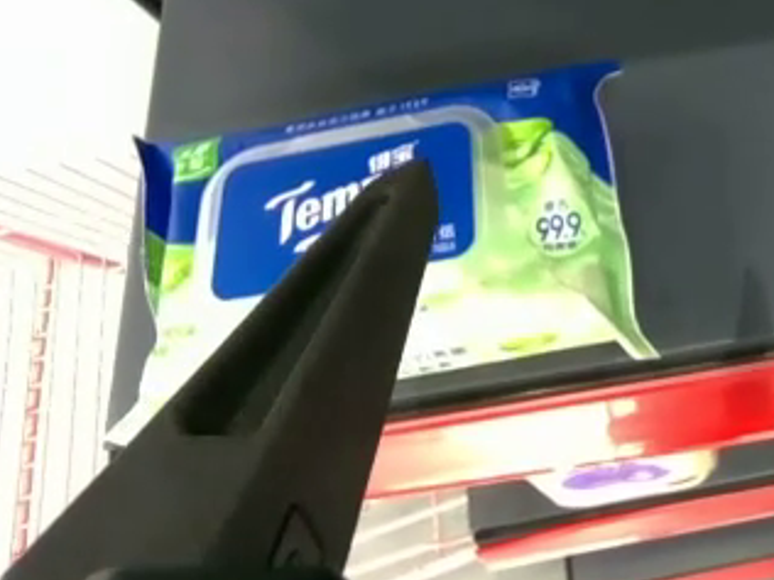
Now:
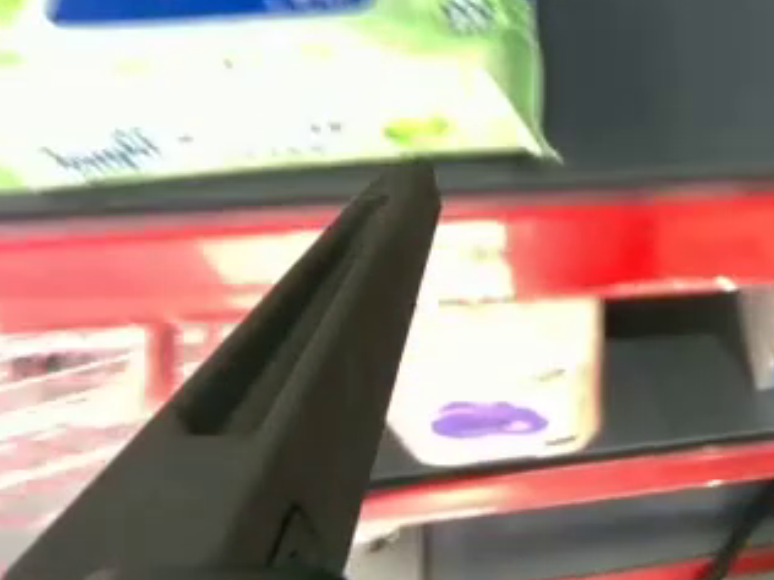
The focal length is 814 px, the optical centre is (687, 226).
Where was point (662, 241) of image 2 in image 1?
[760, 396]
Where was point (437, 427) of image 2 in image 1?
[569, 483]
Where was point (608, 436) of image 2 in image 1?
[723, 470]
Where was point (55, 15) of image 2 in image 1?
[217, 288]
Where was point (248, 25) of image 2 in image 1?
hidden
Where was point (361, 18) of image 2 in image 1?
[467, 256]
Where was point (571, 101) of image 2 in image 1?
[660, 271]
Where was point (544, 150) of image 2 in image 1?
[643, 350]
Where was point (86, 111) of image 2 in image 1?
hidden
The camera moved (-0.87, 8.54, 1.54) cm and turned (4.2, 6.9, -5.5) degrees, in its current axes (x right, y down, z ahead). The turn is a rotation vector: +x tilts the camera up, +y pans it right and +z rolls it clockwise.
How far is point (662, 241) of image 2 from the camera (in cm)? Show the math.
Same point in image 1: (760, 396)
Lens distortion: small
With the camera's turn undone = (760, 396) rotated by (-4.2, -6.9, 5.5) degrees = (643, 460)
Parallax in y = 460 - 241 = 219 px
Pixels from centre = 460 - 226 = 234 px
Depth = (focal length · move down - pixels from centre · move ahead) / parallax = (814 · 8.54 - 234 · 1.54) / 219 = (6951.56 - 360.36) / 219 = 6591.2 / 219 = 30.1 cm
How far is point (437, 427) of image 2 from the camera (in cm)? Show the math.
Same point in image 1: (569, 483)
Lens distortion: small
With the camera's turn undone = (569, 483) rotated by (-4.2, -6.9, 5.5) degrees = (433, 540)
Parallax in y = 540 - 427 = 113 px
Pixels from centre = 540 - 226 = 314 px
Depth = (focal length · move down - pixels from centre · move ahead) / parallax = (814 · 8.54 - 314 · 1.54) / 113 = (6951.56 - 483.56) / 113 = 6468 / 113 = 57.2 cm
